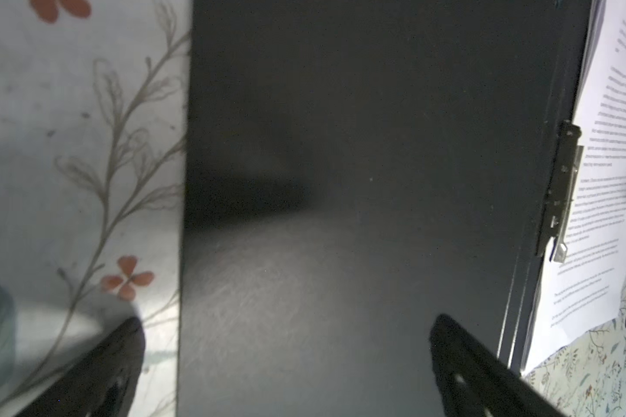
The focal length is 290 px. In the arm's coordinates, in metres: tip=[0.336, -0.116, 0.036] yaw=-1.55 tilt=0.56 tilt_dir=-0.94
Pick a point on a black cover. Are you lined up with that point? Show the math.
Black cover: pixel (391, 29)
Spot straight below the gripper: (258, 299)
Error right in the picture ≈ 0.060 m
Error up in the picture ≈ 0.098 m
Picture right, in the arm's axes = (cos(yaw), sin(yaw)) = (cos(-1.55), sin(-1.55)) = (0.021, -1.000)
Picture up, in the arm's axes = (-sin(yaw), cos(yaw)) = (1.000, 0.021)
Move = error right · picture right + error up · picture up = 0.060 · (0.021, -1.000) + 0.098 · (1.000, 0.021) = (0.099, -0.058) m
Target = tip + move = (0.336, -0.116) + (0.099, -0.058) = (0.435, -0.174) m
Length of the move = √(0.099² + (-0.058)²) = 0.115 m
Lined up (within 0.02 m)? 0.115 ≥ 0.02, so no
